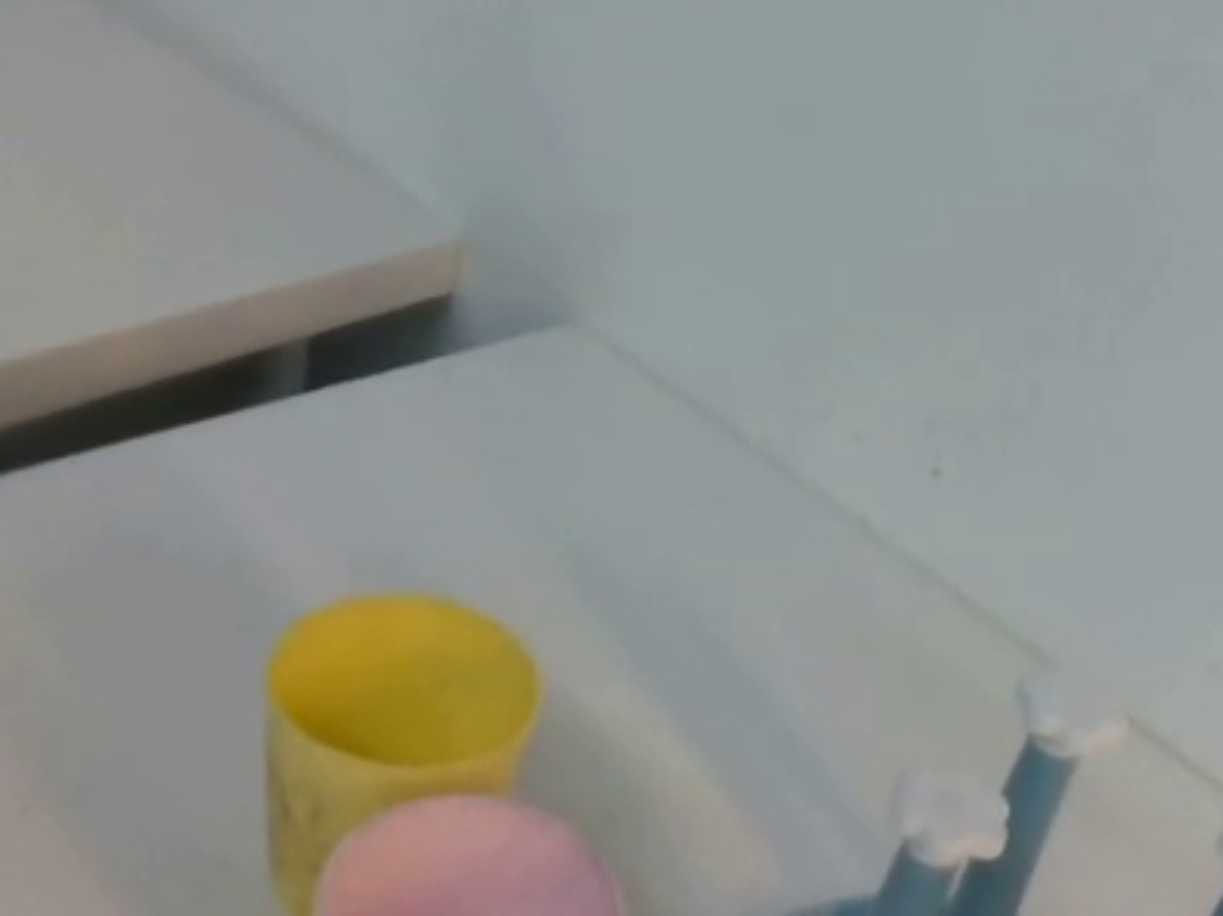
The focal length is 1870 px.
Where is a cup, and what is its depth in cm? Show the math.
Position in the image: (400, 694)
Edges: (268, 794), (511, 634)
Span in the image = sqrt((511 - 268)**2 + (794 - 634)**2) = 291 px
Actual span ~ 8.2 cm
Depth = focal length * actual span / span in the image = 1870 * 8.2 / 291 = 52.7 cm
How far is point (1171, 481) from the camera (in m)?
0.686
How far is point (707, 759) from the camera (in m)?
0.655
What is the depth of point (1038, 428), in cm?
71.5
